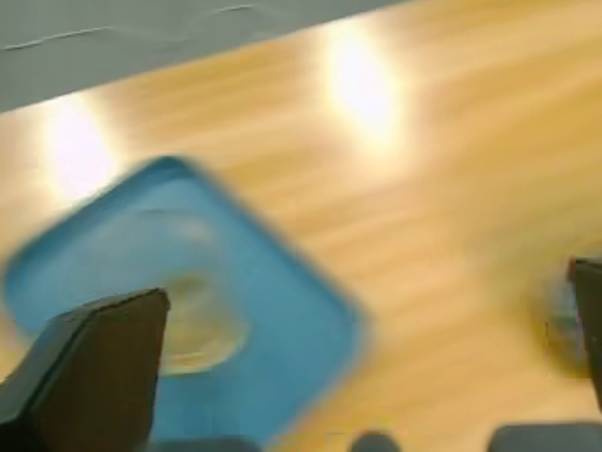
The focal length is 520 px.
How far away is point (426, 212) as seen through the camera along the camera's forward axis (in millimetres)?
395

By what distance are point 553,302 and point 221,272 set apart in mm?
228

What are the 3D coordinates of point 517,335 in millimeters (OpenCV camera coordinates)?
(146, 72, 331)

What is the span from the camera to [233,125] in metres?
0.46

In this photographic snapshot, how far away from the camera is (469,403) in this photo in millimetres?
308

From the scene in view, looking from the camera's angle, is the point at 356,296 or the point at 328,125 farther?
the point at 328,125

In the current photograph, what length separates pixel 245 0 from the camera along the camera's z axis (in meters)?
1.83

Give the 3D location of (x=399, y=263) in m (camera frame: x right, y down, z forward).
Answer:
(0.071, 0.026, 0.372)

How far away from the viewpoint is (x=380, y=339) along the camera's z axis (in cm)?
34.0

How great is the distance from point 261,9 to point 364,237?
5.141ft

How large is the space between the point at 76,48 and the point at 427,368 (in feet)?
5.67

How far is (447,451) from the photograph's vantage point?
292 millimetres

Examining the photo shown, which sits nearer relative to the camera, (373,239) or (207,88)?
(373,239)

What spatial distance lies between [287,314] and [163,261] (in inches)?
3.95

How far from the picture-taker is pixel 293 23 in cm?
174.7

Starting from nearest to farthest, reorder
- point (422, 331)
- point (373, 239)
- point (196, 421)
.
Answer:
point (196, 421)
point (422, 331)
point (373, 239)

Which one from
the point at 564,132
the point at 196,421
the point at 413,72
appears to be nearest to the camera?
the point at 196,421

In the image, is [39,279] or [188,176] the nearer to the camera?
[39,279]

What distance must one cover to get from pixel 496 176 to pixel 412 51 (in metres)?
0.15

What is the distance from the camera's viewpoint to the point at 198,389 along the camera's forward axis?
0.33 m

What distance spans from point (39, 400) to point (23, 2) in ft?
7.02

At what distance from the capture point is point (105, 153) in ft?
1.50

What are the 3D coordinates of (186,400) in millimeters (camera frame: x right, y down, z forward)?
(-73, 110, 326)
